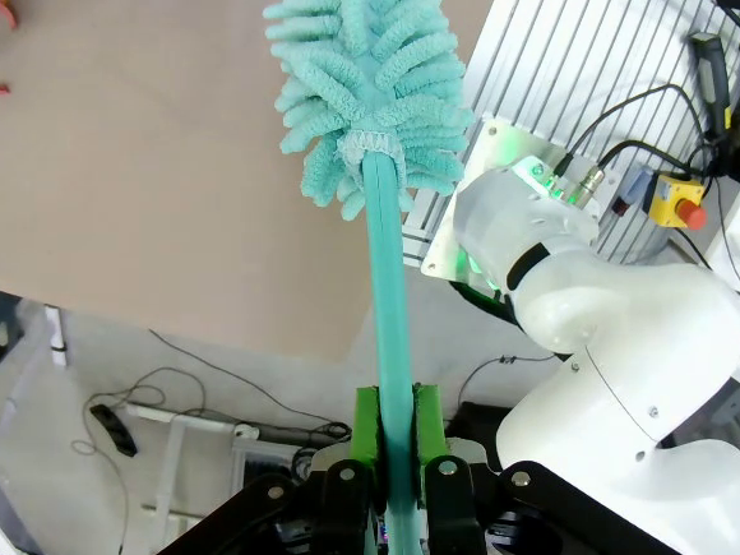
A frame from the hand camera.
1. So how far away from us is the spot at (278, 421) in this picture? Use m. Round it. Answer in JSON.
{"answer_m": 1.9}
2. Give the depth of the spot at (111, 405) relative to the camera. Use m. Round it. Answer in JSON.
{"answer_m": 1.8}
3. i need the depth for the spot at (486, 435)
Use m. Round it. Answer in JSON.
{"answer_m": 1.9}
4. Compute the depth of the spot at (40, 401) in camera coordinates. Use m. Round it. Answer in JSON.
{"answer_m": 1.8}
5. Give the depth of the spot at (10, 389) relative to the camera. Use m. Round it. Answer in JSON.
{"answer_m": 1.7}
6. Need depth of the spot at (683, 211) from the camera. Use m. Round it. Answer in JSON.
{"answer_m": 0.6}
